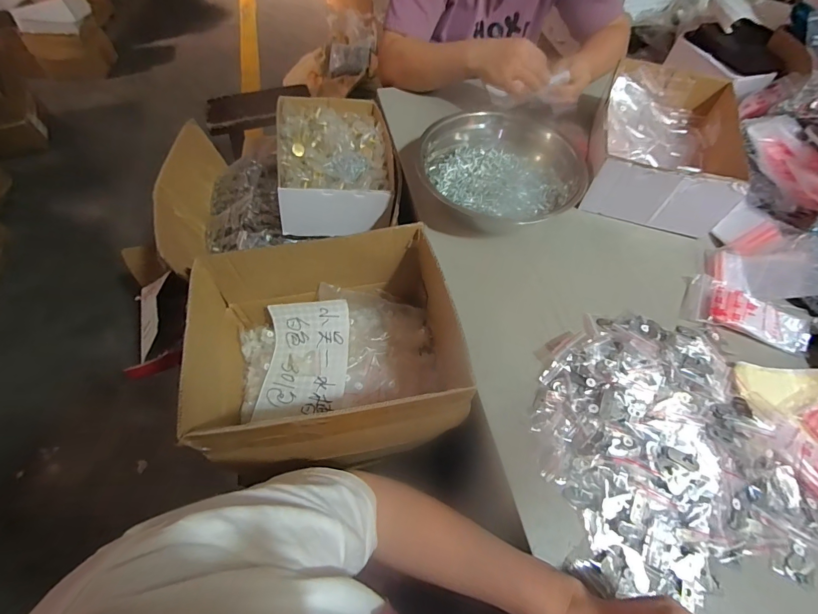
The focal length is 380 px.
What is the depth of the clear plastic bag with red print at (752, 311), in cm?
51.5
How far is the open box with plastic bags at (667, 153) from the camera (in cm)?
63.6
